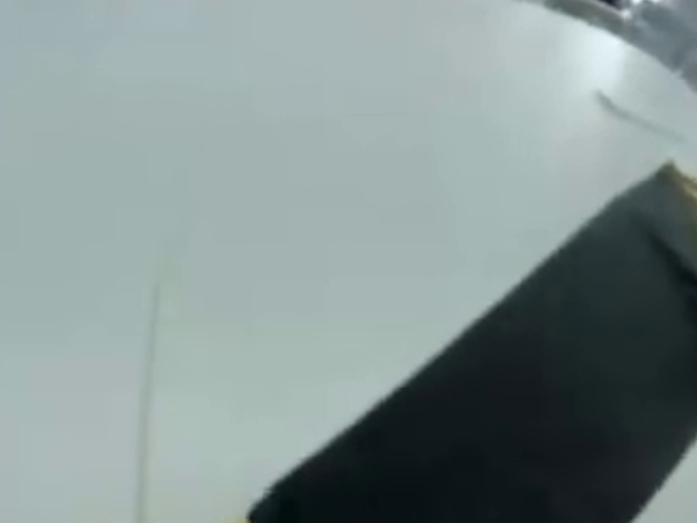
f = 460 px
- the dark sleeve located at 504,450 range from camera: 14.4 centimetres
- 3D distance between the dark sleeve located at 504,450 and the spot at pixel 409,343: 5.4 centimetres
- camera-to-spot at pixel 439,76 distance: 37.2 centimetres
